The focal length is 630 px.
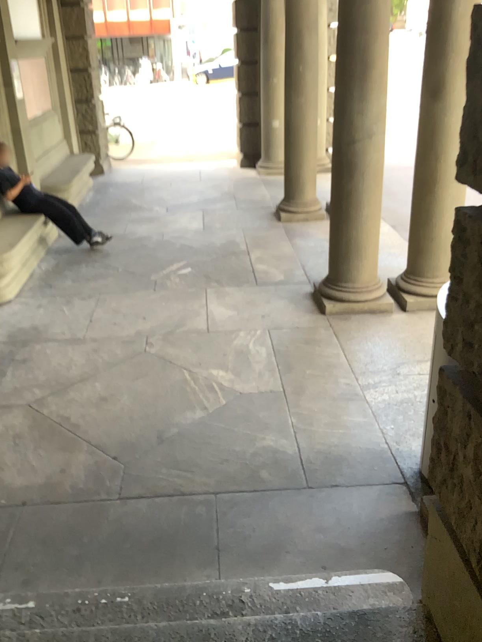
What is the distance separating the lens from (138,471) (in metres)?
3.49

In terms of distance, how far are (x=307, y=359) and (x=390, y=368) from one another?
22.9 inches

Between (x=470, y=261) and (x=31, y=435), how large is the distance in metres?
2.94

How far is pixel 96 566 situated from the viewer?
9.38 ft

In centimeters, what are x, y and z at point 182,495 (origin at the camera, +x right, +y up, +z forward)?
(-30, -90, 331)

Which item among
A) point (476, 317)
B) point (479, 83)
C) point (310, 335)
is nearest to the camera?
point (479, 83)

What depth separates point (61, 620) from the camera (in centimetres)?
236

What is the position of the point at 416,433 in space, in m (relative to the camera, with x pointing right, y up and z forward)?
(1.02, -0.65, 3.74)

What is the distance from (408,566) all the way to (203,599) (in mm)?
926

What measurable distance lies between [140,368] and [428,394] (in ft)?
6.86

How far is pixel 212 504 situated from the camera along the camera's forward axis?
10.6 ft

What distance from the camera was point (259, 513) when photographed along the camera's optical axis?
3.17 m

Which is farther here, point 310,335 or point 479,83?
point 310,335

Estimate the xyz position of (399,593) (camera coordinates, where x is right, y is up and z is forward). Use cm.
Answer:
(61, -106, 251)

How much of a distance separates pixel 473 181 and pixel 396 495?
204cm

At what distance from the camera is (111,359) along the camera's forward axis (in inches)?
184

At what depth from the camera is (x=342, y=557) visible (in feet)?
9.41

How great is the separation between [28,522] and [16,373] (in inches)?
62.7

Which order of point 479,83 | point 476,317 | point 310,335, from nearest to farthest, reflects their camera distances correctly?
point 479,83 → point 476,317 → point 310,335

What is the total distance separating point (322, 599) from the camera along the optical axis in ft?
8.04

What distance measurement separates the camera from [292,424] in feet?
12.7
